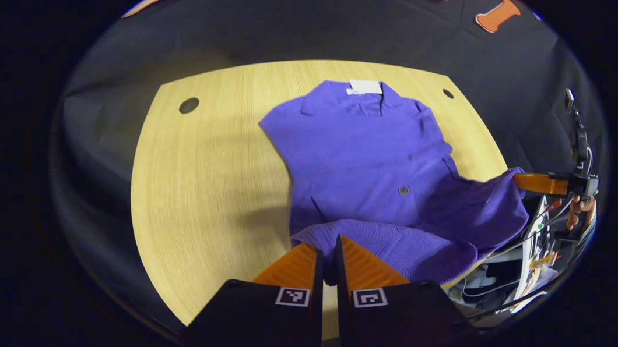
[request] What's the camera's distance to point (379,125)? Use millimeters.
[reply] Roughly 408 millimeters.
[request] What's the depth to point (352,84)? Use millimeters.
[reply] I'd say 455 millimeters.
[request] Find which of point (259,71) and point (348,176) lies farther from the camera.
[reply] Point (259,71), by depth.
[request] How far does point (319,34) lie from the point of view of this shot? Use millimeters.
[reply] I'd estimate 358 millimeters.
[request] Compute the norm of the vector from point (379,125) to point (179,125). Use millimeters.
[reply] I get 493 millimeters.
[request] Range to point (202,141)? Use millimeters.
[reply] 354 millimeters.
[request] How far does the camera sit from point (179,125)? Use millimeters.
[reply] About 364 millimeters from the camera.
